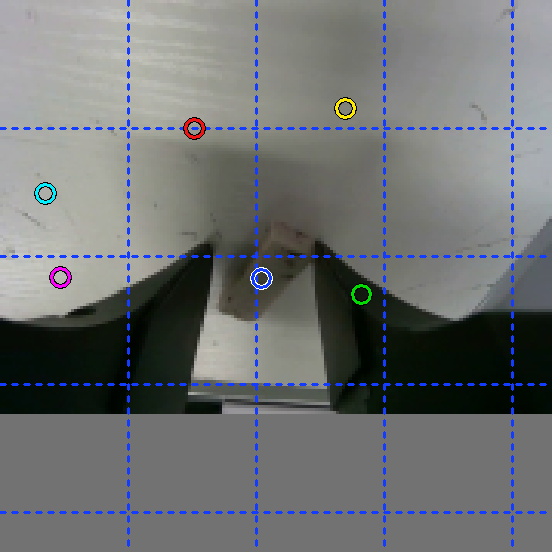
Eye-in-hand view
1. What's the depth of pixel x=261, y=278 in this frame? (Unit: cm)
14.3 cm
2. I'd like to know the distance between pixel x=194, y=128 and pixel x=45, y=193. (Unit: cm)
6.7 cm
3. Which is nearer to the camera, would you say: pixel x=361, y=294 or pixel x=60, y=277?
pixel x=361, y=294
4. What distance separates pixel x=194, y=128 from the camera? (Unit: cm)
11.2 cm
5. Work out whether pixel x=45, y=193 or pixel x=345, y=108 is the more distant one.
pixel x=45, y=193
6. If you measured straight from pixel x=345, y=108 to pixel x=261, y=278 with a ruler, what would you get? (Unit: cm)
7.6 cm
